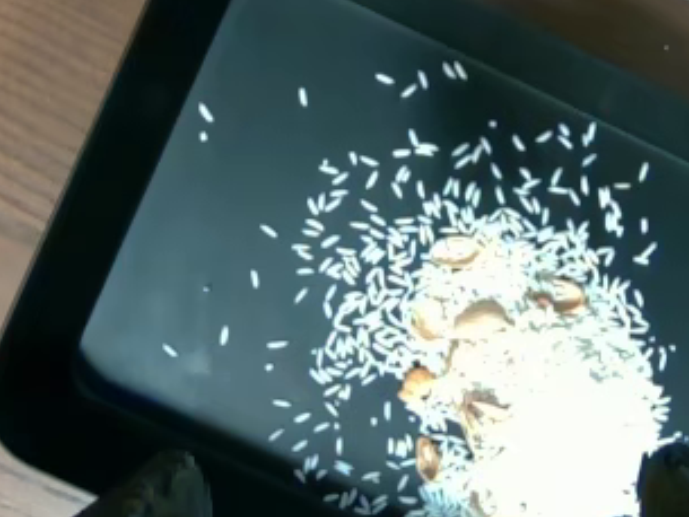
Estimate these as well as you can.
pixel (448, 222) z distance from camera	26 cm
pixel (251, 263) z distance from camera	26 cm
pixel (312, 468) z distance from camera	27 cm
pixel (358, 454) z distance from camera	27 cm
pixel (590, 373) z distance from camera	26 cm
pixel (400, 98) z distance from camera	25 cm
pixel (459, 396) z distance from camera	26 cm
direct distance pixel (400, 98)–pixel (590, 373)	12 cm
